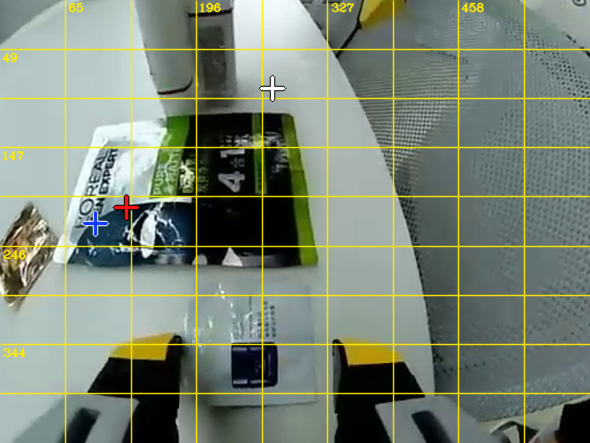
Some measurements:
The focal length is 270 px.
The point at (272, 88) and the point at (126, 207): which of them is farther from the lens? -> point at (272, 88)
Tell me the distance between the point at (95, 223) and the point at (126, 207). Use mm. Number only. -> 23
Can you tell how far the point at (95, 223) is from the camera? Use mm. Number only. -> 134
